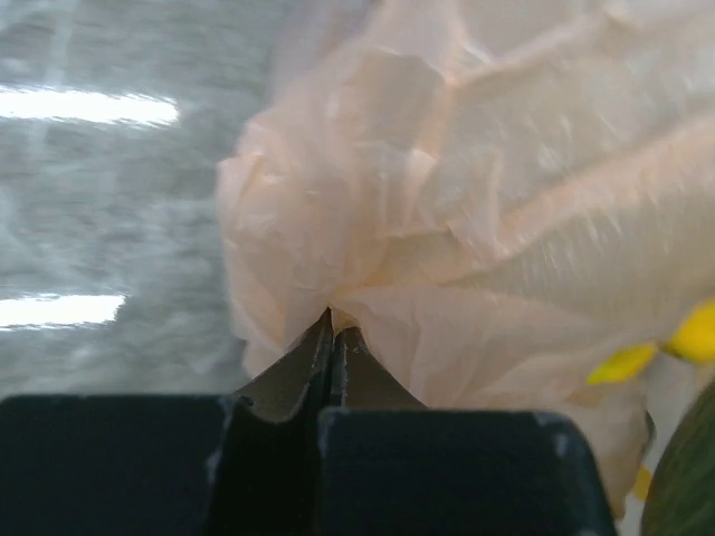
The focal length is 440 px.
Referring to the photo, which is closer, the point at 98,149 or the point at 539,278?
the point at 98,149

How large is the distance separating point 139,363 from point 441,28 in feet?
0.676

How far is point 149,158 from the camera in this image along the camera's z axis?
17.8cm

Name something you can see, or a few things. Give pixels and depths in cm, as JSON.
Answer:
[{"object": "bag", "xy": [469, 200], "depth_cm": 21.1}]

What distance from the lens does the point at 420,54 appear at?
20.0cm

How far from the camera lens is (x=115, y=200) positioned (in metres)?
0.177

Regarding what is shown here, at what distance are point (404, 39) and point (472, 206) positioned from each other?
83mm

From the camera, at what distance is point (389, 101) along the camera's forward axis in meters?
0.198

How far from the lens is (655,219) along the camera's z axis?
0.745ft

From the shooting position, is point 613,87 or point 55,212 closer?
point 55,212

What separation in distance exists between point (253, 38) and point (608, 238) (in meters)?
0.197

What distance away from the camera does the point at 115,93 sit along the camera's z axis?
0.170m

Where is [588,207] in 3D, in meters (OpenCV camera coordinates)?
(0.120, -0.033, 0.224)

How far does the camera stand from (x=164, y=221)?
184 millimetres

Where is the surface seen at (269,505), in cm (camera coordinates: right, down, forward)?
(-1.1, 2.9, 5.3)

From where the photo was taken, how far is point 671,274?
0.230 metres

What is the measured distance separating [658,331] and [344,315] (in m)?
0.186
